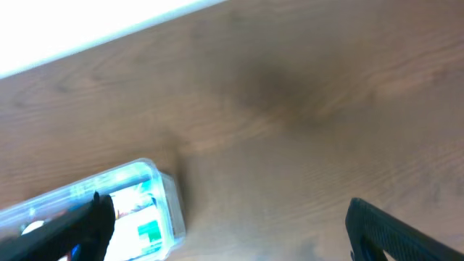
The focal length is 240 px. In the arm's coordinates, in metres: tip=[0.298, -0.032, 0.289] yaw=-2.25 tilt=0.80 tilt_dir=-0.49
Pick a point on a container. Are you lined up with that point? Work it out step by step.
Container: at (148, 234)
Going straight down, the gripper lands at: (266, 216)
Offset right in the image ≈ -0.166 m
Offset up in the image ≈ -0.027 m
Image right, in the arm's axes = (cos(yaw), sin(yaw)) = (cos(-2.25), sin(-2.25)) = (-0.628, -0.778)
Image up, in the arm's axes = (-sin(yaw), cos(yaw)) = (0.778, -0.628)
Move = offset right × image right + offset up × image up = -0.166 × (-0.628, -0.778) + (-0.027) × (0.778, -0.628) = (0.083, 0.146) m
Target = tip + move = (0.298, -0.032) + (0.083, 0.146) = (0.381, 0.114) m
Length of the move = √(0.083² + 0.146²) = 0.168 m
Lined up (within 0.02 m)? 0.168 ≥ 0.02, so no
